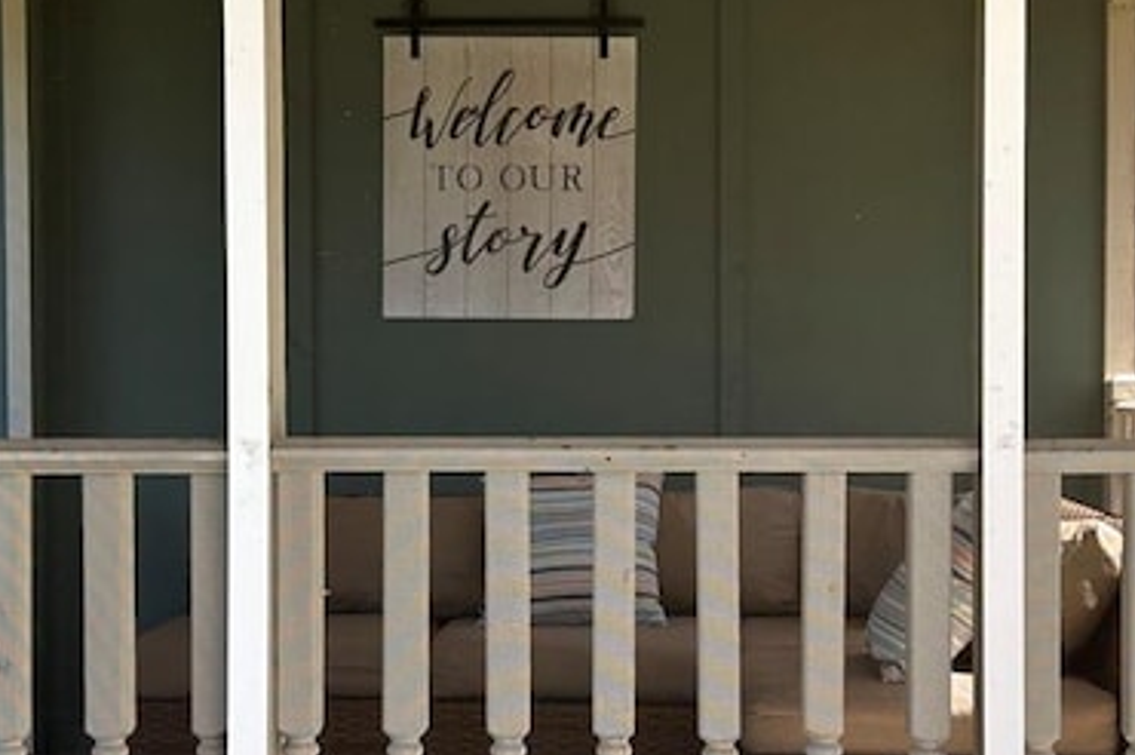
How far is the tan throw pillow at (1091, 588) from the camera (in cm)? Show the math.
Edges: (1077, 520), (1075, 656)
Actual size ≈ 30.4 cm
Size in the image = sqrt((1077 - 1075)^2 + (656 - 520)^2) = 136 px
Focal length ≈ 2150 px
Distance = focal length * actual size / size in the image = 2150 * 30.4 / 136 = 480.6 cm
